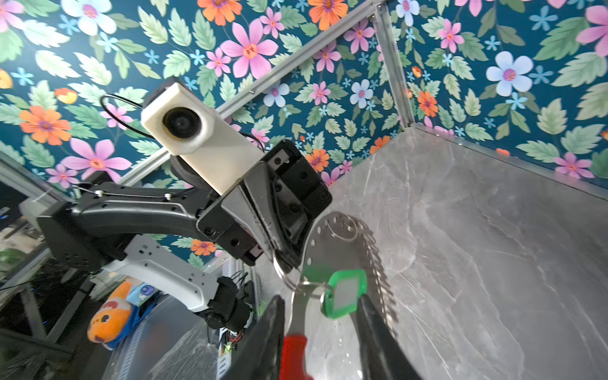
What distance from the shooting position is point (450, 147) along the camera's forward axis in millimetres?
627

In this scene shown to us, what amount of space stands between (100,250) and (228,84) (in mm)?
466

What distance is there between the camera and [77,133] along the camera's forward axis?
0.54m

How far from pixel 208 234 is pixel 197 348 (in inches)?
23.38

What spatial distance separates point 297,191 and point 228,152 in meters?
0.07

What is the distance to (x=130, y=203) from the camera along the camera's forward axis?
285 mm

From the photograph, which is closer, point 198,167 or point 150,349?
point 198,167

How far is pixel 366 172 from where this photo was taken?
73.1 centimetres

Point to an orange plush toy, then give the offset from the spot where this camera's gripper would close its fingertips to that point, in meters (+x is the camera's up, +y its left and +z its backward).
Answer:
[111,320], offset (-0.377, 0.686, -0.612)

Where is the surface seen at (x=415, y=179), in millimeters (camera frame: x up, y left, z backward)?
(10, -276, -607)

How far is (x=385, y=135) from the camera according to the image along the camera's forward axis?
859 mm

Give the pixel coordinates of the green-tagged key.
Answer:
(345, 291)

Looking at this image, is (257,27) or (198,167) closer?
(198,167)

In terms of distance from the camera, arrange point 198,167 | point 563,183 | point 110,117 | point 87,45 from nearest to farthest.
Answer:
point 198,167
point 563,183
point 87,45
point 110,117

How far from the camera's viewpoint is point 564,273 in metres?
0.33

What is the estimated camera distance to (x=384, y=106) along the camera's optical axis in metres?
0.80

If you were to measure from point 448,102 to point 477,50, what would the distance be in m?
0.16

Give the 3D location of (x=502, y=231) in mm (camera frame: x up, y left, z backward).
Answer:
(-89, -357, -415)

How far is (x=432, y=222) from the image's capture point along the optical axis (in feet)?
1.63
